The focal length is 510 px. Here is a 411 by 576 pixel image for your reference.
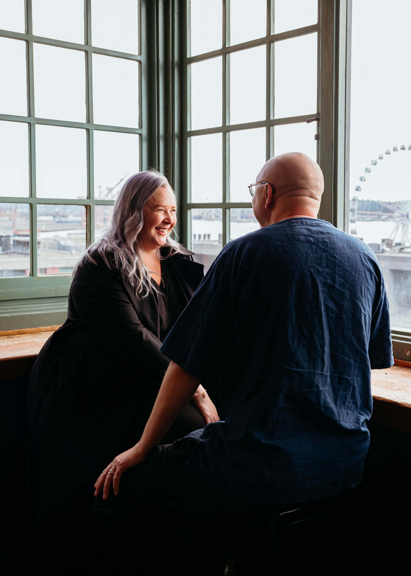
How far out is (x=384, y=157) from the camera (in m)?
1.99

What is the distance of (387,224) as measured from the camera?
200cm

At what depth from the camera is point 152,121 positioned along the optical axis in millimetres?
2867

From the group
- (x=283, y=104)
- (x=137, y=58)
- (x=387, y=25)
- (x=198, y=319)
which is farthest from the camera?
(x=137, y=58)

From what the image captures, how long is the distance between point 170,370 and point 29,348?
42.4 inches

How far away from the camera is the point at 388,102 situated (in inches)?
77.3

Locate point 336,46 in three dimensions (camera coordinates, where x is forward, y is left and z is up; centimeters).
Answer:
(204, -52, 97)

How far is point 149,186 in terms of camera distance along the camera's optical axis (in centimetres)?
209

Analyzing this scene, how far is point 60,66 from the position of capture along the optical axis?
8.39ft

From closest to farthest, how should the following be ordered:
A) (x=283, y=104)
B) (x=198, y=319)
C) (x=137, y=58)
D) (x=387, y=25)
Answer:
(x=198, y=319) < (x=387, y=25) < (x=283, y=104) < (x=137, y=58)

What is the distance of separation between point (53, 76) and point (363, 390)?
2148 mm

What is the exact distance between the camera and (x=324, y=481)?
1212 mm

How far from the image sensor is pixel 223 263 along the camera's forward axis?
1.26 m

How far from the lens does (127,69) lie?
2.79 metres

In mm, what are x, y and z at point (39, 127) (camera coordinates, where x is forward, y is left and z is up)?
(2529, 822, 792)

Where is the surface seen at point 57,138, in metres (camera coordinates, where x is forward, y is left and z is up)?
(2.59, 0.75, 0.76)

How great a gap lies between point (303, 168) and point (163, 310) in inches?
37.2

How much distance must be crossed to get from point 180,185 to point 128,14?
948 millimetres

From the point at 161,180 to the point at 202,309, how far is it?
3.22 ft

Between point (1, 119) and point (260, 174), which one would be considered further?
point (1, 119)

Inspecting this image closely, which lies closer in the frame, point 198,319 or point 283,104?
point 198,319

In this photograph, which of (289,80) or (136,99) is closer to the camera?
(289,80)

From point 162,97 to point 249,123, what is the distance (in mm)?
639
